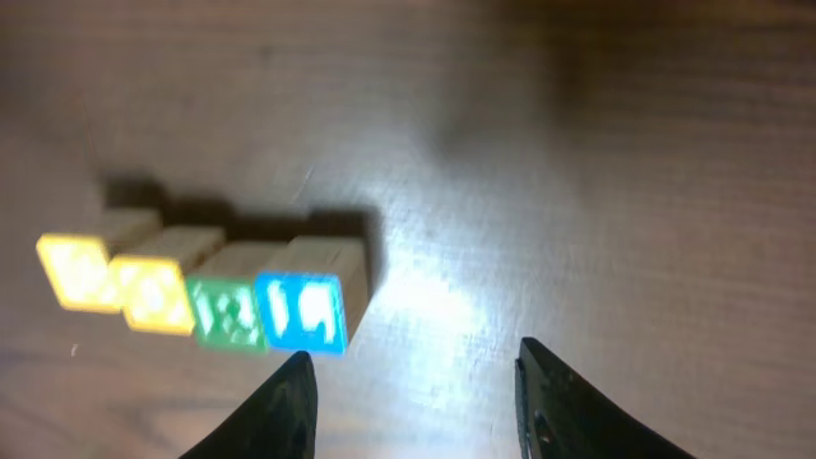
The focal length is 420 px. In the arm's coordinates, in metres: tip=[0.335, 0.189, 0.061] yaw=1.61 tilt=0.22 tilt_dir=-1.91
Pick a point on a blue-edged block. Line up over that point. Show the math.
Blue-edged block: pixel (298, 295)
Going straight down, the gripper lands at: (441, 260)
Gap right in the image ≈ -0.044 m
Gap up in the image ≈ -0.003 m
Image right, in the arm's axes = (cos(yaw), sin(yaw)) = (cos(1.61), sin(1.61)) = (-0.039, 0.999)
Image up, in the arm's axes = (-sin(yaw), cos(yaw)) = (-0.999, -0.039)
Move = gap right × image right + gap up × image up = -0.044 × (-0.039, 0.999) + (-0.003) × (-0.999, -0.039) = (0.005, -0.044) m
Target = tip + move = (0.335, 0.189) + (0.005, -0.044) = (0.340, 0.145) m
Distance to move = √(0.005² + (-0.044)²) = 0.044 m
Lined up to begin with (within 0.02 m)? 0.044 ≥ 0.02, so no
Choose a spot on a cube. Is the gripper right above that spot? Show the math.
Cube: pixel (74, 254)
Going straight down, the gripper lands at: (441, 260)
Gap right in the image ≈ -0.134 m
Gap up in the image ≈ 0.003 m
Image right, in the arm's axes = (cos(yaw), sin(yaw)) = (cos(1.61), sin(1.61)) = (-0.039, 0.999)
Image up, in the arm's axes = (-sin(yaw), cos(yaw)) = (-0.999, -0.039)
Move = gap right × image right + gap up × image up = -0.134 × (-0.039, 0.999) + 0.003 × (-0.999, -0.039) = (0.002, -0.134) m
Target = tip + move = (0.335, 0.189) + (0.002, -0.134) = (0.337, 0.055) m
Distance to move = √(0.002² + (-0.134)²) = 0.134 m
Lined up (within 0.02 m)? 0.134 ≥ 0.02, so no
